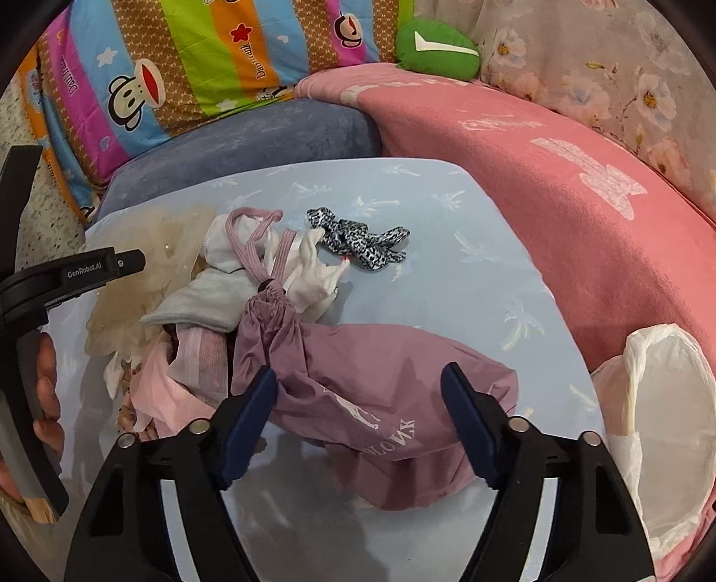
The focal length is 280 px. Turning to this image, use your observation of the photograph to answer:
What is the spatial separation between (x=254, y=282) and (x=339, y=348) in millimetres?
98

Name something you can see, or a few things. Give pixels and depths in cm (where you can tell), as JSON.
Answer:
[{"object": "leopard-print band", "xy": [358, 242]}, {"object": "purple drawstring pouch", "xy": [381, 403], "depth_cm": 11.9}, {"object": "white plastic bag", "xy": [664, 426]}, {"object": "pink blanket", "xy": [560, 201], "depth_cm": 28.5}]

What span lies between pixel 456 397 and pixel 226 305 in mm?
139

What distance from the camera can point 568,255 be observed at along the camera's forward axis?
11.87 inches

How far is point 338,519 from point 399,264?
0.195 metres

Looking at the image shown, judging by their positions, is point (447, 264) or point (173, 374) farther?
point (447, 264)

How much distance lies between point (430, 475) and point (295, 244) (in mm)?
157

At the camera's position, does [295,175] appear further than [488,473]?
Yes

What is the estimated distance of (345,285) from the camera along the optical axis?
22.1 centimetres

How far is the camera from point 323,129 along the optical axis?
1.875 ft

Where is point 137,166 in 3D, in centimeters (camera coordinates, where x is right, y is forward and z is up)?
(-59.1, 51.6, 34.0)

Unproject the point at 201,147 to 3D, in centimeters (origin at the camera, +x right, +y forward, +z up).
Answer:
(-37.8, 53.4, 35.3)

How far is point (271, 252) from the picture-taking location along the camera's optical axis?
0.602 ft

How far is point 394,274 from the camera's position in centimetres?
22.6

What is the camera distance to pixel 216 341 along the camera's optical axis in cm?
13.7

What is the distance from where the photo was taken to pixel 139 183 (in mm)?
428

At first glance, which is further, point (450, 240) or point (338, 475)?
point (450, 240)

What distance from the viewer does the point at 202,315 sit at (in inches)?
5.45
